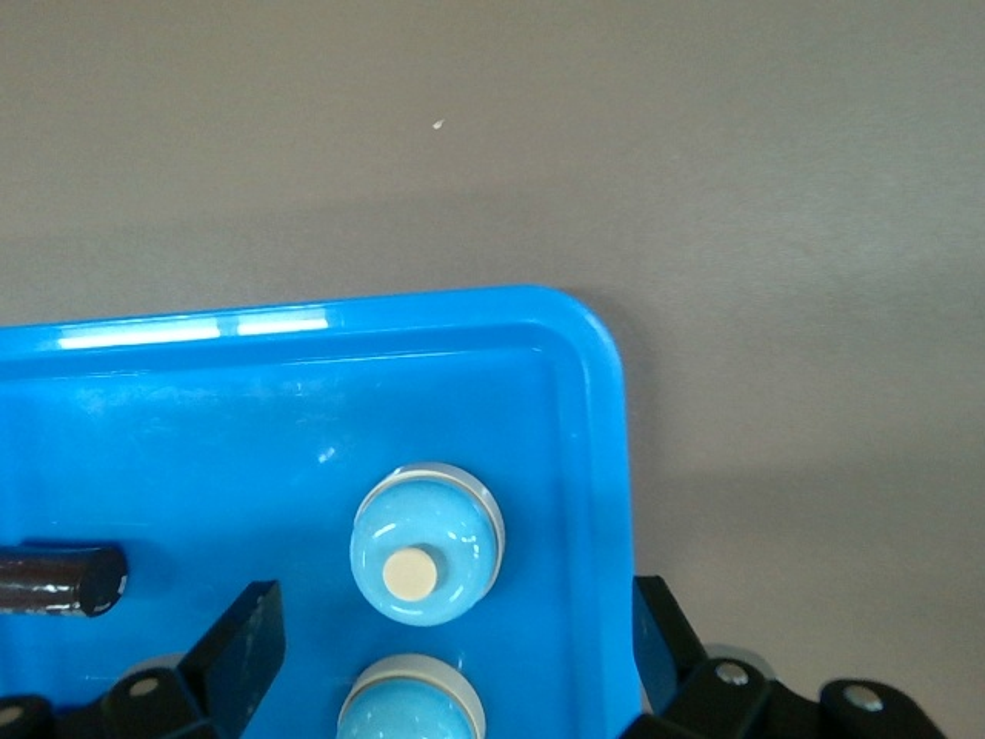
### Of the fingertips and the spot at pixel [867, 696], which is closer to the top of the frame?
the fingertips

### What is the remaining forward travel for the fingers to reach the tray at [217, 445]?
approx. 4.3 in

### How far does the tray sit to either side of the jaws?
4.5 in left

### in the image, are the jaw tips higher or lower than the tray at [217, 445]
lower

